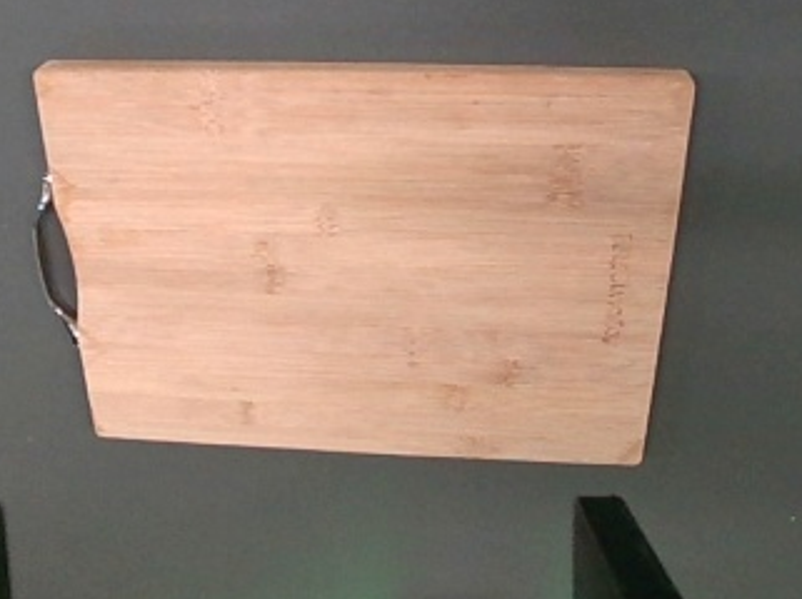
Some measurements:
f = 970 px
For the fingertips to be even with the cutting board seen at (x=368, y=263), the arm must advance 14.2 inches.
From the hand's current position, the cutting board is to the right.
